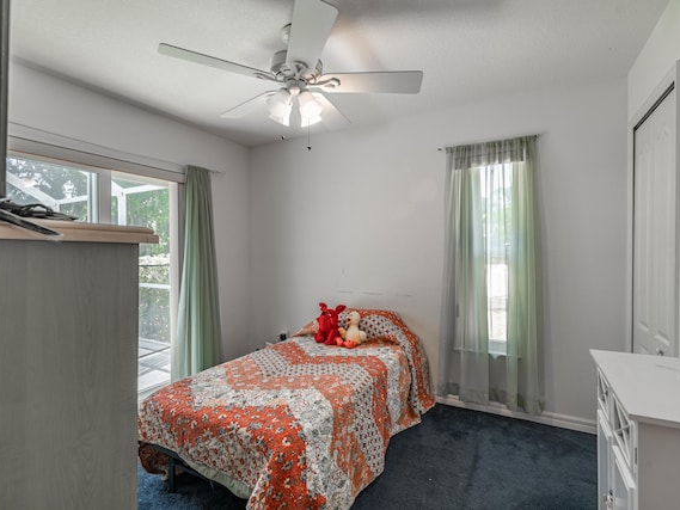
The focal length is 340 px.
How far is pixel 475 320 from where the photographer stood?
2761 mm

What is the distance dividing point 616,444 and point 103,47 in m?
3.08

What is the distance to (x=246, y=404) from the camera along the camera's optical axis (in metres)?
1.78

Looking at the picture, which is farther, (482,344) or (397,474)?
(482,344)

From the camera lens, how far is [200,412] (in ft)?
5.61

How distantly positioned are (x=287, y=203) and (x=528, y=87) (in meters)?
2.43

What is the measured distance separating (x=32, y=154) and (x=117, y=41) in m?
0.96

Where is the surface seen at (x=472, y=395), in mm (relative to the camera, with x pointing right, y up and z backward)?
(1084, -1156, -2796)

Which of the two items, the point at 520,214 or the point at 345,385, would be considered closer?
the point at 345,385

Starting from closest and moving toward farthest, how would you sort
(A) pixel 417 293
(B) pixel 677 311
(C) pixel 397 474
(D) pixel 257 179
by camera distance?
(B) pixel 677 311, (C) pixel 397 474, (A) pixel 417 293, (D) pixel 257 179

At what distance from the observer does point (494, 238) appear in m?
2.74

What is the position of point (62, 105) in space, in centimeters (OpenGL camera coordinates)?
(-192, 103, -229)

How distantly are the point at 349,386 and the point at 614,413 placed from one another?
1.24m

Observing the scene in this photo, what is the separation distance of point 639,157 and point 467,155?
108 centimetres

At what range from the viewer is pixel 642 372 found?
1.19m

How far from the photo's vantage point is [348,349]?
276 cm

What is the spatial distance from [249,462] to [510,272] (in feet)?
7.28

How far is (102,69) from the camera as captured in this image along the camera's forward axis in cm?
220

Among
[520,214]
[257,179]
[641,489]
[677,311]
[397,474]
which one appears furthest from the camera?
[257,179]

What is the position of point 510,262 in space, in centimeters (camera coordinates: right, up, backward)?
(132, -6, -265)

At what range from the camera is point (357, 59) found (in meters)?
2.16

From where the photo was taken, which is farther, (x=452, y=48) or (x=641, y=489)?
(x=452, y=48)

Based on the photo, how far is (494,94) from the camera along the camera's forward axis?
2.72m
